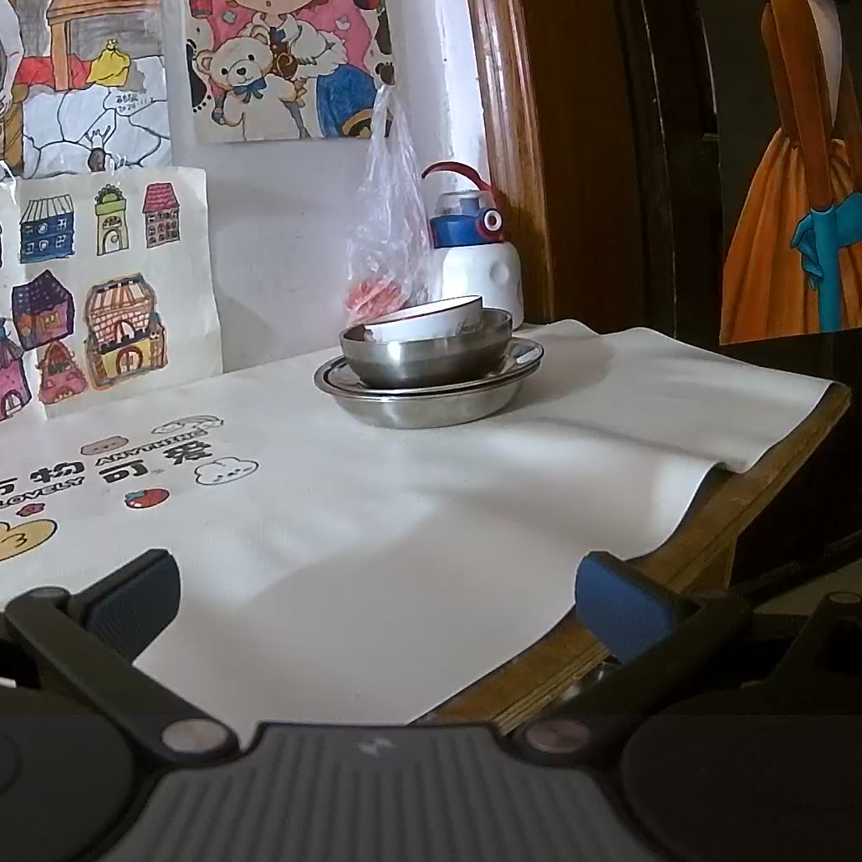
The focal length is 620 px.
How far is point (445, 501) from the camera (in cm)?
31.7
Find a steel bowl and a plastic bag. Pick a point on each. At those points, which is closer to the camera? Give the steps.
Steel bowl: at (423, 363), depth ≈ 42.3 cm
Plastic bag: at (391, 234), depth ≈ 62.5 cm
Compare the depths: 42.3 < 62.5
Closer: steel bowl
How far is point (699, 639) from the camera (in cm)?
7.1
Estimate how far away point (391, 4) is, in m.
0.68
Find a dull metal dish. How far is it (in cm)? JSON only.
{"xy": [410, 408], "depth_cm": 41.4}
